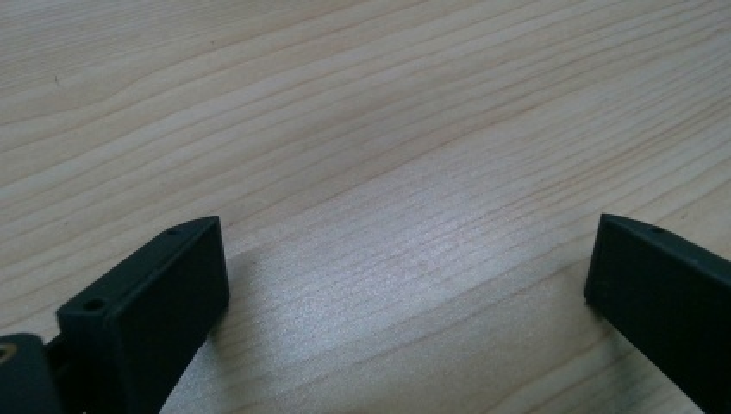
<question>What distance is there between pixel (14, 173) and the wooden table @ (388, 130) in millimeters?</question>
<answer>Approx. 140mm.</answer>
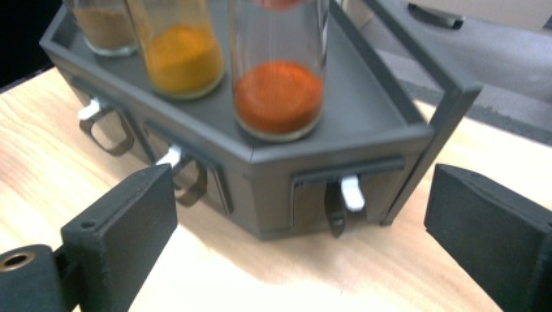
<question>What distance is there between the small drawer handle @ (349, 195) and pixel (497, 85) in millimeters?</question>
<answer>Approx. 1546mm.</answer>
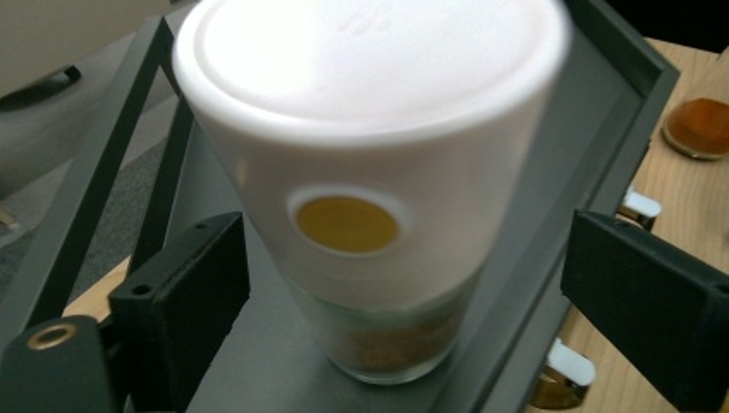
<question>What distance is there between pixel (267, 288) and pixel (506, 248) in millimeters?</question>
<answer>Approx. 145mm.</answer>
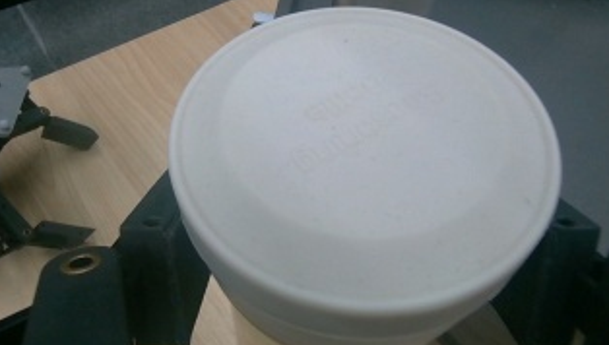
<question>What distance is there between pixel (101, 94) and pixel (507, 28) in millimeters?</question>
<answer>Approx. 353mm.</answer>
